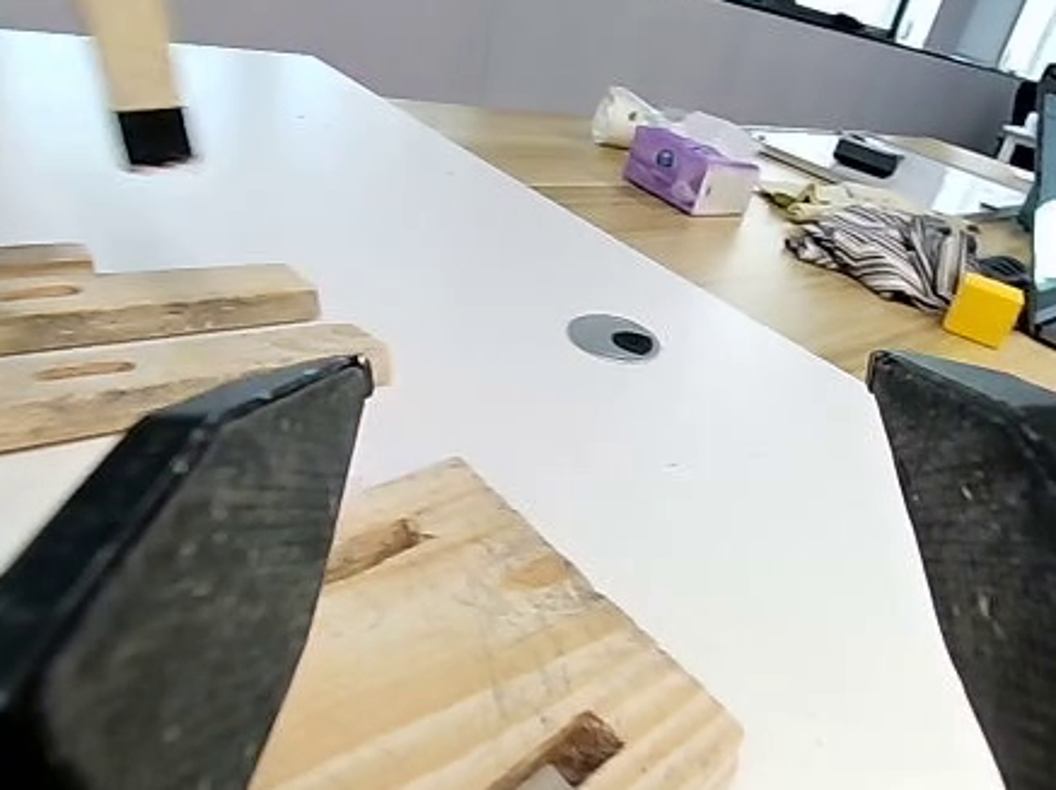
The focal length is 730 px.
1. Length of the purple tissue box (longest side)?
That's around 145 mm.
